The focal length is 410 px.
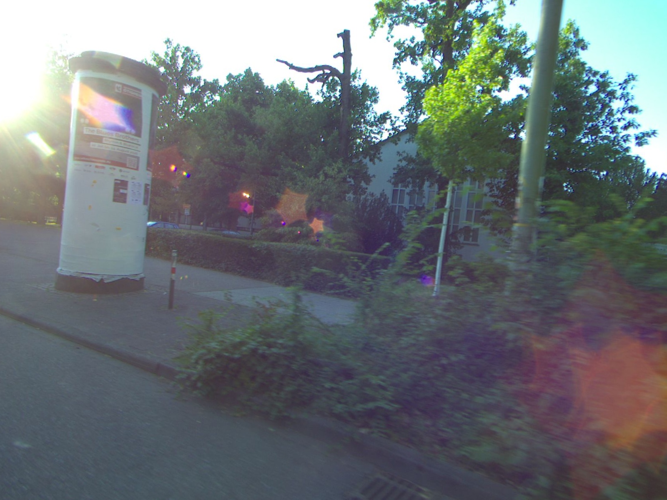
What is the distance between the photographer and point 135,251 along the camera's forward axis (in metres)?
8.20

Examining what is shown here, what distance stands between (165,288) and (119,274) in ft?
3.79

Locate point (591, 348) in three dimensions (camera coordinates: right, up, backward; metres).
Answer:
(1.73, -0.64, -2.66)

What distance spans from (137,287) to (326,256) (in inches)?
178

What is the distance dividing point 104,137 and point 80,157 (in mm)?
541

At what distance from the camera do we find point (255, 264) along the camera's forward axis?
12.6 meters

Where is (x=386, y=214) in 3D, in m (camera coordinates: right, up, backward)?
(3.09, 1.99, -23.83)

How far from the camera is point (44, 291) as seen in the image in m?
7.64

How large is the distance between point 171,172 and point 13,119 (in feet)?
69.2

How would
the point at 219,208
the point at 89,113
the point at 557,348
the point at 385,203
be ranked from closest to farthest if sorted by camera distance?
1. the point at 557,348
2. the point at 89,113
3. the point at 385,203
4. the point at 219,208

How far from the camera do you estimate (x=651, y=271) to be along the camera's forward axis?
3333 millimetres

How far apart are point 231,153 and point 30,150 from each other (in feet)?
57.3

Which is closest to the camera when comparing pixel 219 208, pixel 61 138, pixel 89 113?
pixel 89 113

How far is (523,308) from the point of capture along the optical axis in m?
3.34

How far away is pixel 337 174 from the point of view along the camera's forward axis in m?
19.5

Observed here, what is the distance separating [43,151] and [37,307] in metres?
28.3

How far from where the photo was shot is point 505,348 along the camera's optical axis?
157 inches

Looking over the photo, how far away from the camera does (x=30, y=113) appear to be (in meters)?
25.4

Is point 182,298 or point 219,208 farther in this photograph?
point 219,208

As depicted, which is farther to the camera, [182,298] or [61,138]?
[61,138]

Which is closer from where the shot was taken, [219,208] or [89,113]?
[89,113]

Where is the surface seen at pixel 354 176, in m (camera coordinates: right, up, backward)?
(0.95, 3.05, -17.84)

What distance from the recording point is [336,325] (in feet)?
22.2
